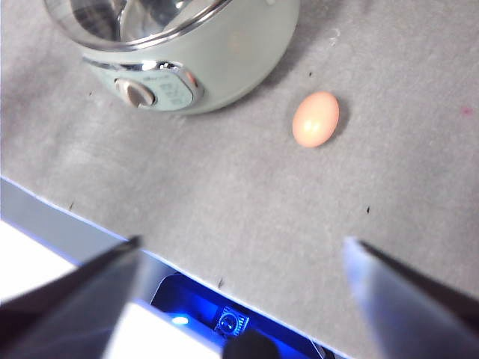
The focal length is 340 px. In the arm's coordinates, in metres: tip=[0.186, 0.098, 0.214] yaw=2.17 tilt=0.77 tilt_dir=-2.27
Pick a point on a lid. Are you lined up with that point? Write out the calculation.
Lid: pixel (110, 25)
Spot straight below the gripper: (297, 280)
Error right in the picture ≈ -0.204 m
Error up in the picture ≈ 0.292 m
Picture right, in the arm's axes = (cos(yaw), sin(yaw)) = (cos(2.17), sin(2.17)) = (-0.564, 0.826)
Picture up, in the arm's axes = (-sin(yaw), cos(yaw)) = (-0.826, -0.564)
Move = error right · picture right + error up · picture up = -0.204 · (-0.564, 0.826) + 0.292 · (-0.826, -0.564) = (-0.126, -0.333) m
Target = tip + move = (0.186, 0.098) + (-0.126, -0.333) = (0.060, -0.235) m
Length of the move = √((-0.126)² + (-0.333)²) = 0.356 m
Lined up (within 0.02 m)? 0.356 ≥ 0.02, so no
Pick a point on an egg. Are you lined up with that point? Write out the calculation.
Egg: pixel (316, 116)
Spot straight below the gripper: (297, 280)
Error right in the picture ≈ 0.030 m
Error up in the picture ≈ 0.152 m
Picture right, in the arm's axes = (cos(yaw), sin(yaw)) = (cos(2.17), sin(2.17)) = (-0.564, 0.826)
Picture up, in the arm's axes = (-sin(yaw), cos(yaw)) = (-0.826, -0.564)
Move = error right · picture right + error up · picture up = 0.030 · (-0.564, 0.826) + 0.152 · (-0.826, -0.564) = (-0.142, -0.061) m
Target = tip + move = (0.186, 0.098) + (-0.142, -0.061) = (0.044, 0.037) m
Length of the move = √((-0.142)² + (-0.061)²) = 0.155 m
Lined up (within 0.02 m)? 0.155 ≥ 0.02, so no
